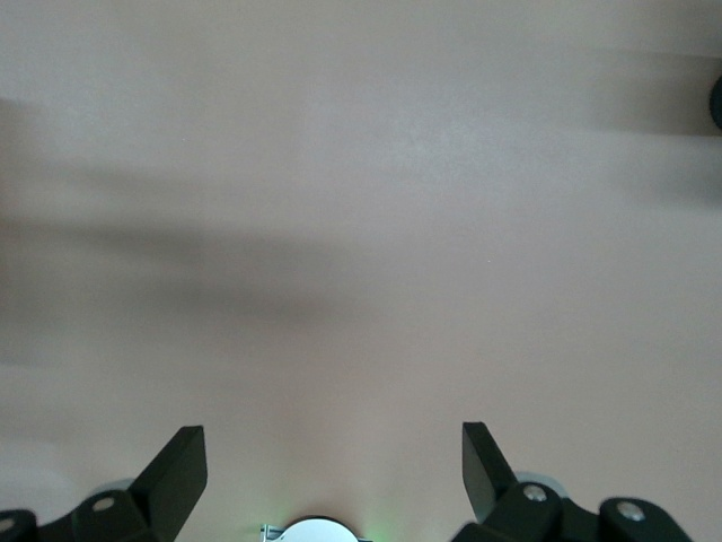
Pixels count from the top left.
How far does the point at [362, 66] lie from the point of view of this shot?
1) 0.571 meters
2) 1.222 meters
1

I need to know which is nearer the camera, the point at [658, 42] or the point at [680, 481].
1) the point at [658, 42]
2) the point at [680, 481]
1

What distance is the point at [341, 255] from the camera at?
1) 1.189 meters
2) 2.263 meters
3) 0.625 meters
3

Quick sanity check: the point at [431, 186] more than 0.25 meters out from the camera?
1) Yes
2) No
1

